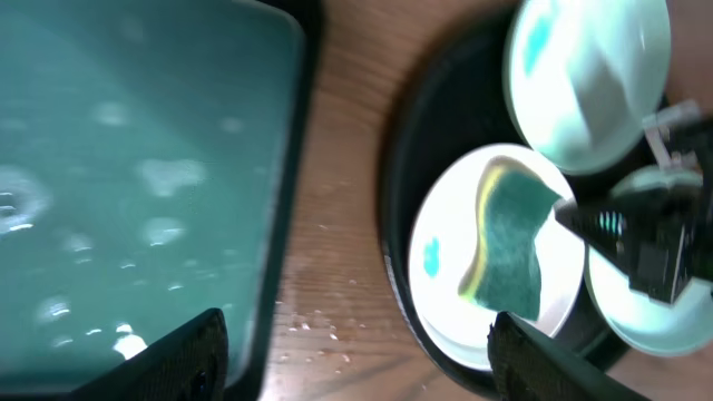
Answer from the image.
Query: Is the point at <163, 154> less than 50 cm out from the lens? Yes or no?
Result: Yes.
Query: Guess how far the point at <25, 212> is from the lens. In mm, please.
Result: The point at <25, 212> sits about 195 mm away.
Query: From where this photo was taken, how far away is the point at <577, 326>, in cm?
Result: It's about 36.2 cm away.
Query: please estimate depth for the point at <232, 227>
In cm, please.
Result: 23.6 cm from the camera.
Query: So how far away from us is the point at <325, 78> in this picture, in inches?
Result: About 10.2 in.
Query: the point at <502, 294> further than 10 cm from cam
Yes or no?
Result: Yes.
